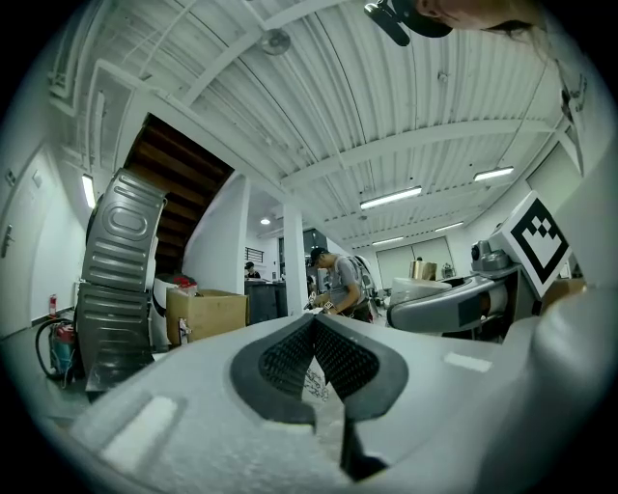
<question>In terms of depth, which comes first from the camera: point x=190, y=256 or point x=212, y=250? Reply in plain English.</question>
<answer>The closer one is point x=212, y=250.</answer>
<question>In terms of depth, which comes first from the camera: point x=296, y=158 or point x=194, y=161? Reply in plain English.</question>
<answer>The closer one is point x=194, y=161.</answer>
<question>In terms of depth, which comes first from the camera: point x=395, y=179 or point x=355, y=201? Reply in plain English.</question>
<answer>The closer one is point x=395, y=179.</answer>
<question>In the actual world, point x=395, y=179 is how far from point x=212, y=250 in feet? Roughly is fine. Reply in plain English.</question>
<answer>Estimated: 11 feet.</answer>
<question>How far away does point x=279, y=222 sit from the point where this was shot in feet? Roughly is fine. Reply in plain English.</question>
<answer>Roughly 22 feet from the viewpoint.</answer>
